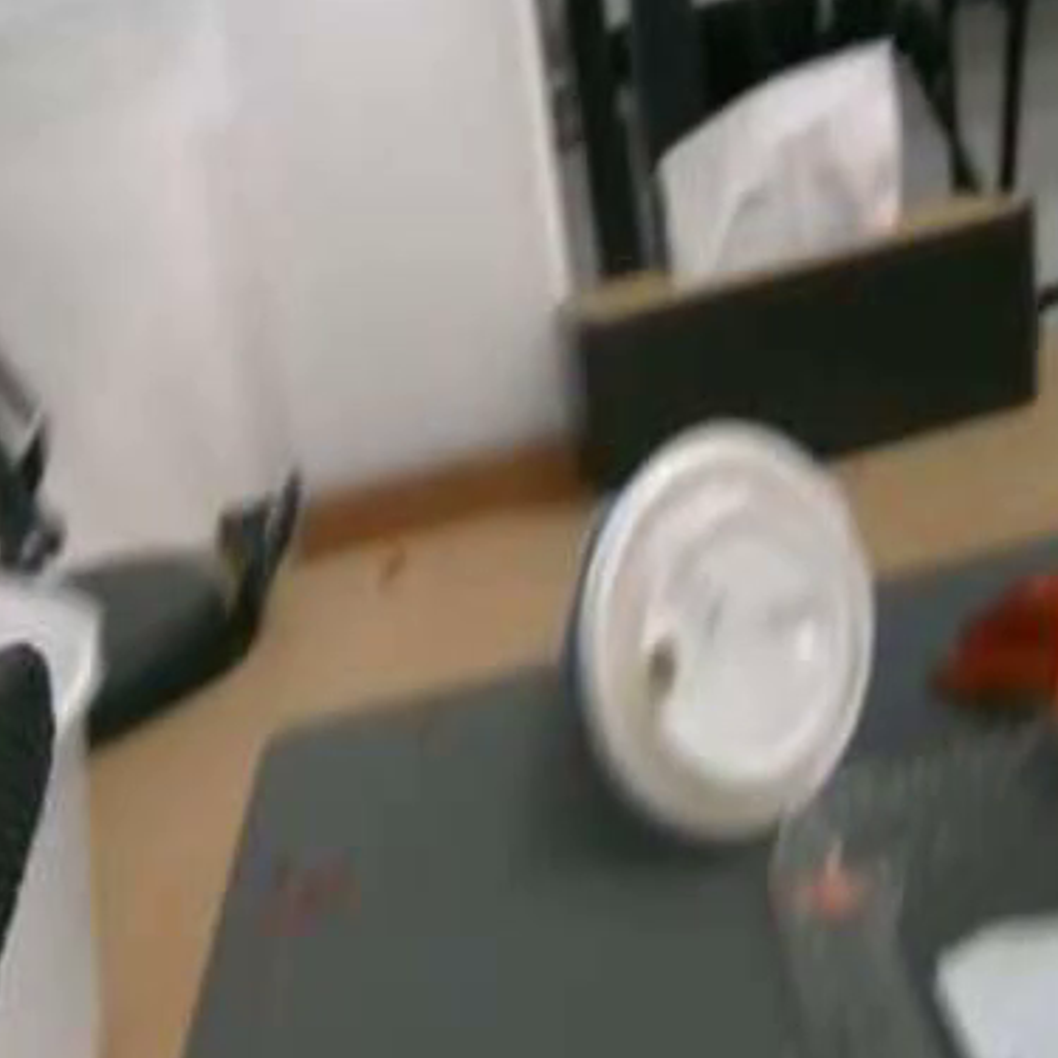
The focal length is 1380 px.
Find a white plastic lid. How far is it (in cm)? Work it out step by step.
Pixel: (726, 582)
Opposite edges: (578, 600), (870, 665)
Span in pixels = √((870 − 578)² + (665 − 600)²) = 299 px
Physical span ≈ 9.1 cm
Depth = focal length × physical span ÷ span in pixels = 1380 × 9.1 ÷ 299 = 42.0 cm
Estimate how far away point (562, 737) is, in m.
0.502
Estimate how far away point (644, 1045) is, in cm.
35.1
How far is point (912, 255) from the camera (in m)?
0.667
